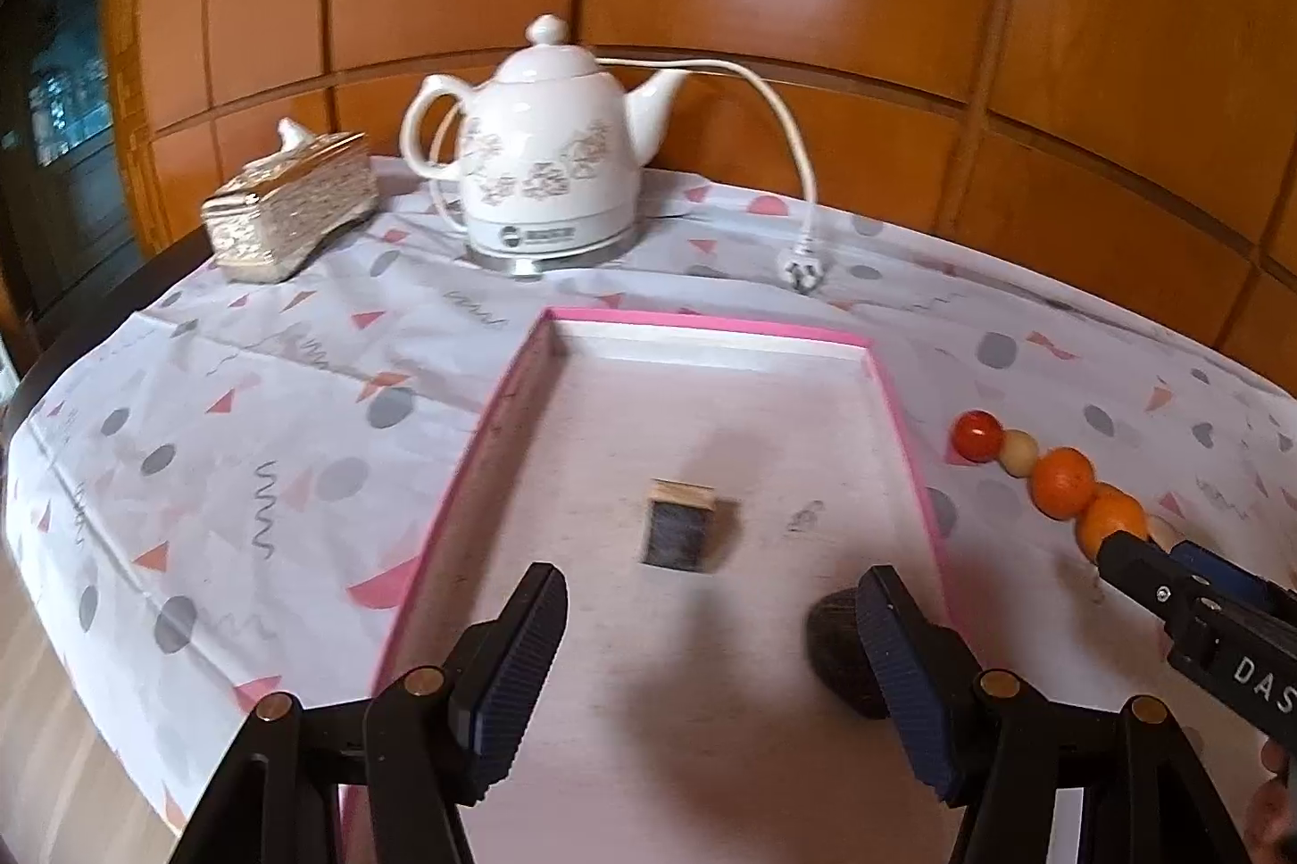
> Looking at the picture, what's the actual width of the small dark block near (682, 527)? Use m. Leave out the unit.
0.023
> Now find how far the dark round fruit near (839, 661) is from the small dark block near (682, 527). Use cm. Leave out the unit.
7.2
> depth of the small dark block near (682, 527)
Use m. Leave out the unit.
0.194
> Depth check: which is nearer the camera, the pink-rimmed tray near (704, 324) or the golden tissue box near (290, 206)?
pink-rimmed tray
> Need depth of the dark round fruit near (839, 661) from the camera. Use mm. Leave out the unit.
163
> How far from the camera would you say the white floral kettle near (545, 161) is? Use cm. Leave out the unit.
34.0
